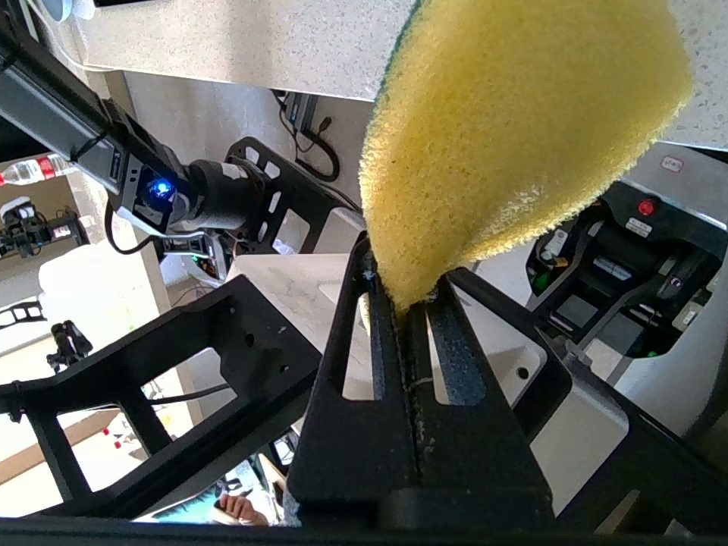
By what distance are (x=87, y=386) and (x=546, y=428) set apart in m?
0.356

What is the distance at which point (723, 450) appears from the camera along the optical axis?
112.1 cm

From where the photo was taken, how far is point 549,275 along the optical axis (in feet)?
3.629

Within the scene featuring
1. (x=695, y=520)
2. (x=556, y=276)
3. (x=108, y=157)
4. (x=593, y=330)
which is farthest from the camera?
(x=556, y=276)

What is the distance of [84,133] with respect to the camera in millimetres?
451

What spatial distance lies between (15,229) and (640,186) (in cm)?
223.9

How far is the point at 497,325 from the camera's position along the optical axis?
447mm

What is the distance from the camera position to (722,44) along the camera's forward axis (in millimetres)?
247

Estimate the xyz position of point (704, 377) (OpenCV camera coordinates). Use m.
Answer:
(0.636, 0.195, 0.926)

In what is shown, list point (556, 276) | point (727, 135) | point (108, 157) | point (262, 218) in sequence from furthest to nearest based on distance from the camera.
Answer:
1. point (556, 276)
2. point (262, 218)
3. point (108, 157)
4. point (727, 135)

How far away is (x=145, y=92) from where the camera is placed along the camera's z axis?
2954 mm

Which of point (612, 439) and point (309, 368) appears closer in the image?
point (309, 368)

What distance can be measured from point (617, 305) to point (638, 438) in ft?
2.020

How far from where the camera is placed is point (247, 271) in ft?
1.059

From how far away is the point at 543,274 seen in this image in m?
1.117

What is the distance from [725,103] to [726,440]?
46.09 inches

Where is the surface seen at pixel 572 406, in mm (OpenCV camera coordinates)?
(173, 111, 410)

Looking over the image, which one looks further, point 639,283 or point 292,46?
point 639,283

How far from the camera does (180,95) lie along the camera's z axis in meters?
2.637

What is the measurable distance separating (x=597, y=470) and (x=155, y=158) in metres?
0.512

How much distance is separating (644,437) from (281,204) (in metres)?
0.465

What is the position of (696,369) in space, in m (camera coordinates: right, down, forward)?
(0.622, 0.181, 0.928)

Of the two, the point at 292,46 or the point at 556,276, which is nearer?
the point at 292,46
